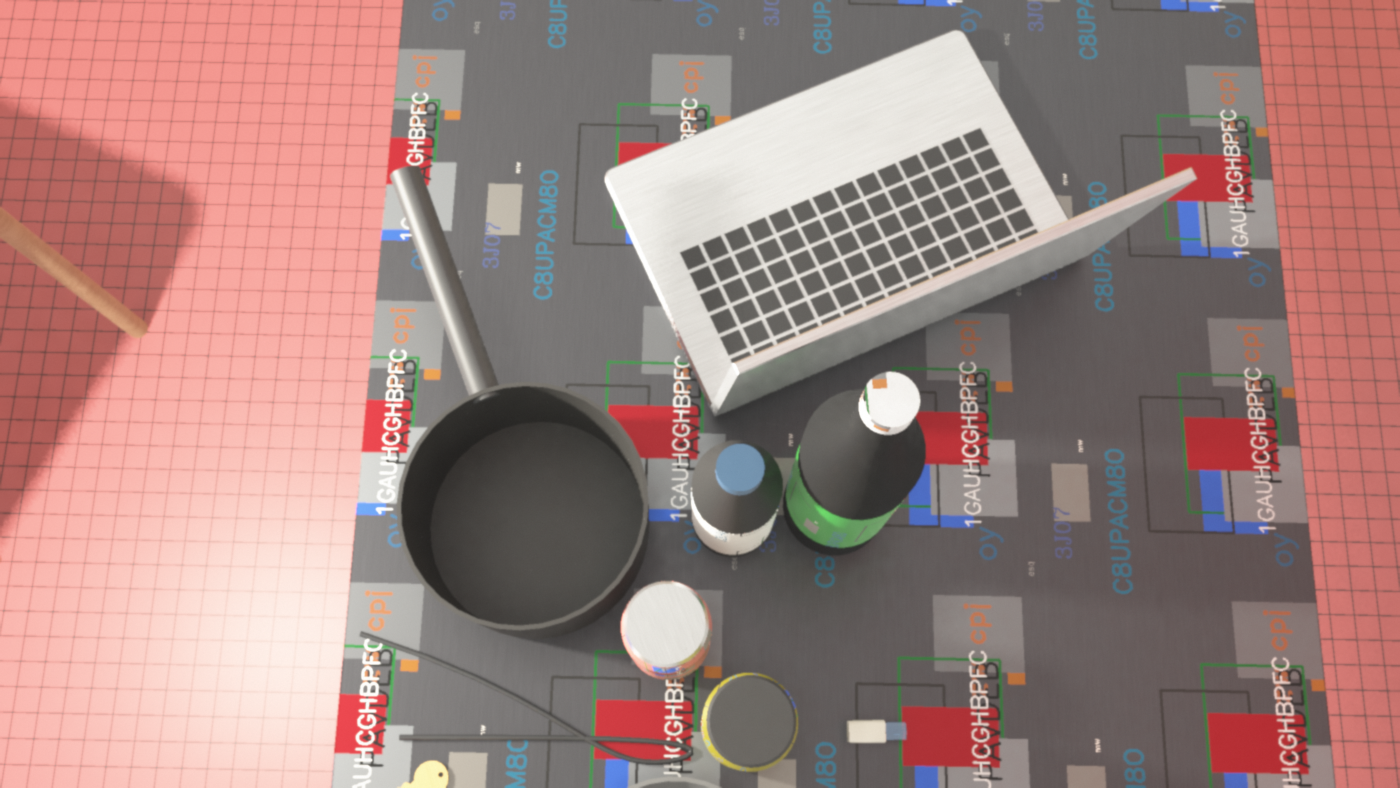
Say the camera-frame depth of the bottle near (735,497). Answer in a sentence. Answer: It's about 83.3 cm away.
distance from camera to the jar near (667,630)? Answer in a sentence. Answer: It's about 85.7 cm away.
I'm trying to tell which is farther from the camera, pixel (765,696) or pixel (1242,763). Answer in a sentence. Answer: It's pixel (1242,763).
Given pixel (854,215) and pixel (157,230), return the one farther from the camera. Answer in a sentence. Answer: Pixel (157,230) sits farther back.
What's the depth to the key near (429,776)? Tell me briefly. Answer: Depth: 93.1 cm.
